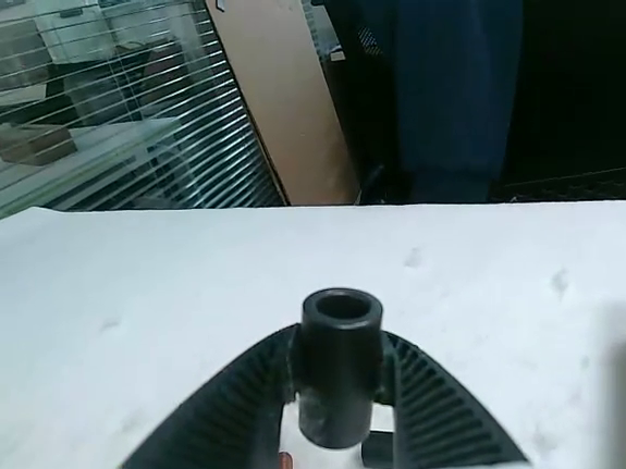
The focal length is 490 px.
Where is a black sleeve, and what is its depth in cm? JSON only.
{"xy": [339, 365], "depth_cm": 11.9}
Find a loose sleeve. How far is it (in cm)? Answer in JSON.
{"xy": [379, 448], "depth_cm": 22.2}
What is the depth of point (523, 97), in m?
0.393
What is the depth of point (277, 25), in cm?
79.0
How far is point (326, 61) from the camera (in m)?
0.881
